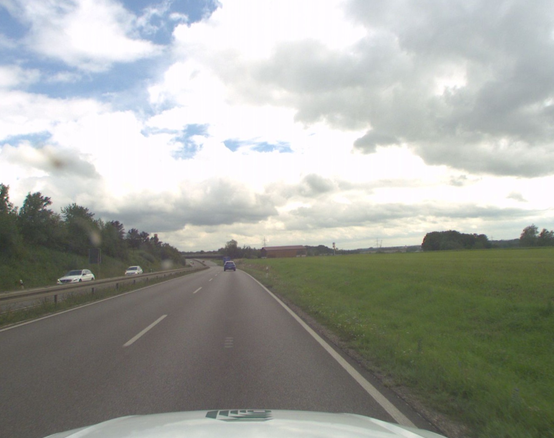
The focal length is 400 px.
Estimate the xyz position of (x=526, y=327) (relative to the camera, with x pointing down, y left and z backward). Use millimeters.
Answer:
(2139, -4841, -8348)

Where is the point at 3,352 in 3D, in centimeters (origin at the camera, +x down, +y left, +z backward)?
(234, 490, -647)

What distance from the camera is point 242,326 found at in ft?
29.0

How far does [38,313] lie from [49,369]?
26.3ft

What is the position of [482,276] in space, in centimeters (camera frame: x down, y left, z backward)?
(256, -885, -1857)

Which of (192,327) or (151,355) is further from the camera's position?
(192,327)

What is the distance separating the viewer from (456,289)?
14.9 m

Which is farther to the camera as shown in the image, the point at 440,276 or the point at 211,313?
the point at 440,276

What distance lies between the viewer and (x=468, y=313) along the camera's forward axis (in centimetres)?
1032

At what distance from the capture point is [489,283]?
1539 centimetres

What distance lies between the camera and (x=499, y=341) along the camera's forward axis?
7936mm

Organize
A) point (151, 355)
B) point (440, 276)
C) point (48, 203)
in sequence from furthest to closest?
point (48, 203) > point (440, 276) > point (151, 355)

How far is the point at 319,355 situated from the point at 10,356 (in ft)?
16.8

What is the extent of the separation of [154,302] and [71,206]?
192ft

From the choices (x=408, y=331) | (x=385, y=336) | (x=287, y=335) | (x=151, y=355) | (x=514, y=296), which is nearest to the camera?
(x=151, y=355)

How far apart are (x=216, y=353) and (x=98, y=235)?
64754 millimetres

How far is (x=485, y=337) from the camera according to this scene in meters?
8.15

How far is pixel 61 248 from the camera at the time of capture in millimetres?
56054

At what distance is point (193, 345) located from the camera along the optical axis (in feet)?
22.7

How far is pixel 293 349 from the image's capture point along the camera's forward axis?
663 cm

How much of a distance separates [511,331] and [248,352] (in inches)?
211

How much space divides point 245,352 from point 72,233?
67.5 metres

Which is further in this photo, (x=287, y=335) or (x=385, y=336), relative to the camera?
(x=287, y=335)
